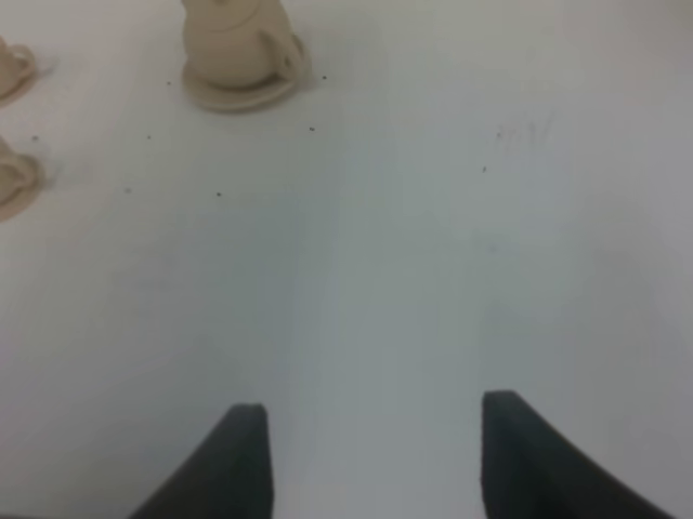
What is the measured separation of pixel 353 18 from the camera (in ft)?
2.045

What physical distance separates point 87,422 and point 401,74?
1.201 feet

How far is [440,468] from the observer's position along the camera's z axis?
13.80 inches

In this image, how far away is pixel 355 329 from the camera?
1.346ft

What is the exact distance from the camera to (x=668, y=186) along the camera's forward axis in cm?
44.4

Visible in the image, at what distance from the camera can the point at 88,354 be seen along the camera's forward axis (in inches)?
16.96

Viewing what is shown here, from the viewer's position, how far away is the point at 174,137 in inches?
21.79

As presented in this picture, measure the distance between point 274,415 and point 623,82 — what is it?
36.6 centimetres

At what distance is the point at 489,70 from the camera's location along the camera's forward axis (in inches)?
21.63

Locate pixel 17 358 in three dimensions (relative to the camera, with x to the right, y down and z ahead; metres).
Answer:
(-0.218, 0.065, 0.439)

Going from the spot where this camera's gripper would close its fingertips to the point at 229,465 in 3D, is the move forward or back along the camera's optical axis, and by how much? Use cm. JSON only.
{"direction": "back", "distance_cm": 2.6}

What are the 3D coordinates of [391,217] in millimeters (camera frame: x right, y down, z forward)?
(30, -30, 463)

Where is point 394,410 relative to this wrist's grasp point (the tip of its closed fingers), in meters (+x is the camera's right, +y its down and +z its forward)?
(0.023, 0.055, 0.254)

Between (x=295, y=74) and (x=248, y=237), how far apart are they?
16.8 centimetres

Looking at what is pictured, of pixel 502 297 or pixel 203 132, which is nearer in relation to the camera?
pixel 502 297

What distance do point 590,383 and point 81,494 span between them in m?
0.289

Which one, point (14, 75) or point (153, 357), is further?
point (14, 75)

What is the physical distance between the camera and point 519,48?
56.1cm

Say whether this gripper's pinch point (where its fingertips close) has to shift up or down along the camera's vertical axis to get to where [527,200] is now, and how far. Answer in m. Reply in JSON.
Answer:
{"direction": "up", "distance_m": 0.071}

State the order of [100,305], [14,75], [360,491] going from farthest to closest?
1. [14,75]
2. [100,305]
3. [360,491]

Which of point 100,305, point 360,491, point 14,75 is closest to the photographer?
point 360,491

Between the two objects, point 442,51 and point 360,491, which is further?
point 442,51

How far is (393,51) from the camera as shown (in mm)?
586

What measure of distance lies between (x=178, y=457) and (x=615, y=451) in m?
0.237

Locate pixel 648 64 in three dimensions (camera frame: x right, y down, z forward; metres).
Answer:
(0.235, -0.155, 0.524)

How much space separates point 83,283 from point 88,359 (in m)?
0.065

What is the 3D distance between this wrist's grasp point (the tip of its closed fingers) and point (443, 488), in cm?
24.5
